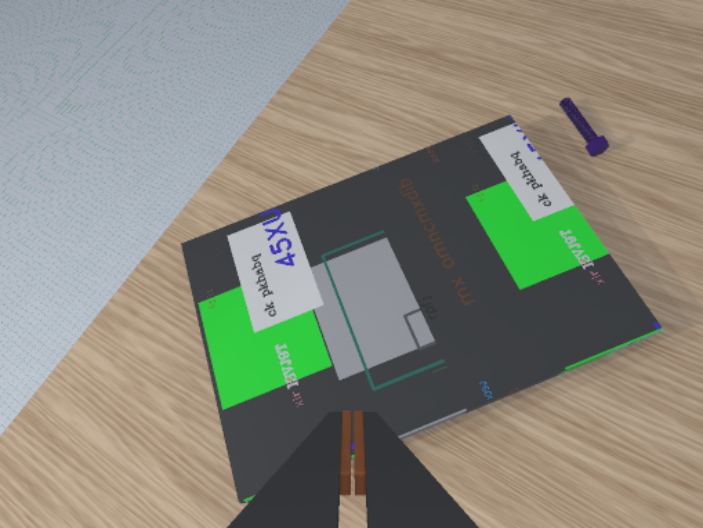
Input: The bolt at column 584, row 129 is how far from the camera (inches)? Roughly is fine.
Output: Approximately 12 in.
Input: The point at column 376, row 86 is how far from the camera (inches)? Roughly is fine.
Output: Approximately 14 in.
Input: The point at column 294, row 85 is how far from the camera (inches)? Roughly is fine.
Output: Approximately 15 in.
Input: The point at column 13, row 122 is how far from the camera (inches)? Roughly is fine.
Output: Approximately 65 in.
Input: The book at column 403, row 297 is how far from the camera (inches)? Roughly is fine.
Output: Approximately 11 in.
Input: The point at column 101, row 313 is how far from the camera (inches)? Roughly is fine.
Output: Approximately 12 in.
